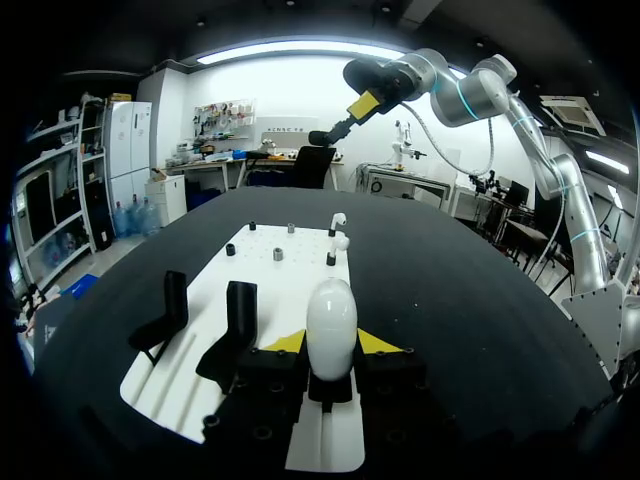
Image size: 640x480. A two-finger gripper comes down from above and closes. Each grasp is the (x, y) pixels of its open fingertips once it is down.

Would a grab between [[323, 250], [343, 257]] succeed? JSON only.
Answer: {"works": true}

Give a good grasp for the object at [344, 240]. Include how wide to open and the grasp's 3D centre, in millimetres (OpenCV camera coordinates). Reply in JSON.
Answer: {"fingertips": [[321, 250], [345, 257]], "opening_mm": 31, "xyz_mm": [-2, 3, 251]}

